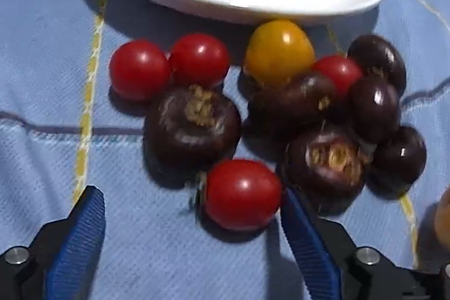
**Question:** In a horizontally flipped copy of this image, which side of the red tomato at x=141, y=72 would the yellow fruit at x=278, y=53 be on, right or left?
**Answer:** left

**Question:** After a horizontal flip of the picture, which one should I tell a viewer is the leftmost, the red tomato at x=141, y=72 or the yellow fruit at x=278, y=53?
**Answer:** the yellow fruit

